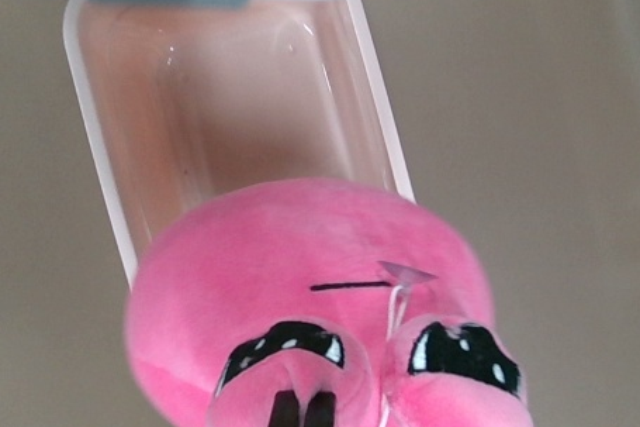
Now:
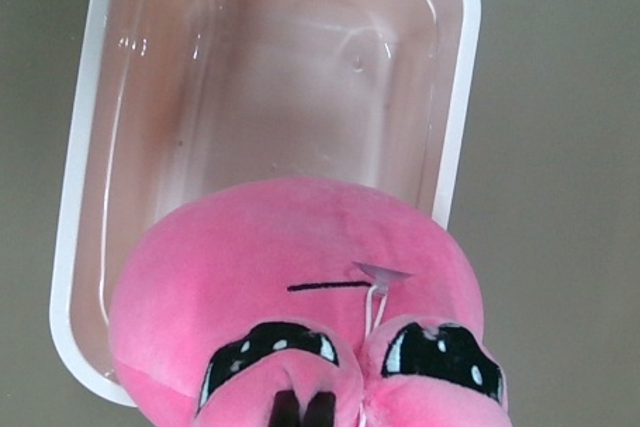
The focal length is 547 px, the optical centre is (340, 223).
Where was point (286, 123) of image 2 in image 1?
[257, 120]
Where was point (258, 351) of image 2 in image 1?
moved
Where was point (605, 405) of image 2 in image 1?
[616, 232]
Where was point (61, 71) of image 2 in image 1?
[77, 157]
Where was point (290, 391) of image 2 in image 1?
moved
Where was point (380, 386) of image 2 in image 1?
moved
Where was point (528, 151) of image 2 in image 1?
[456, 57]
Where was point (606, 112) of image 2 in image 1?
out of view
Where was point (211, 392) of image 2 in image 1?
moved
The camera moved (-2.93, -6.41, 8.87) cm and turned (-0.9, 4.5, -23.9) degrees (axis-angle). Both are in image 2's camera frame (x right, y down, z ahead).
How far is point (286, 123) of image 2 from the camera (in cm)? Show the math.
Same point in image 1: (257, 120)
Lens distortion: small
With the camera's turn undone = (257, 120) rotated by (0.9, -4.5, 23.9) degrees = (265, 76)
Parallax in y = 76 - 123 = -47 px
Pixels from centre = 76 - 223 = -147 px
Depth = (focal length * move down - pixels from centre * move ahead) / parallax = (547 * (-6.41) - (-147) * 8.87) / (-47) = (-3506.27 - (-1303.89)) / (-47) = -2202.38 / (-47) = 46.9 cm
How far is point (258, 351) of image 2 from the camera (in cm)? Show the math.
Same point in image 1: it moved, so can't triangulate
Depth by eye ≈ 16.3 cm
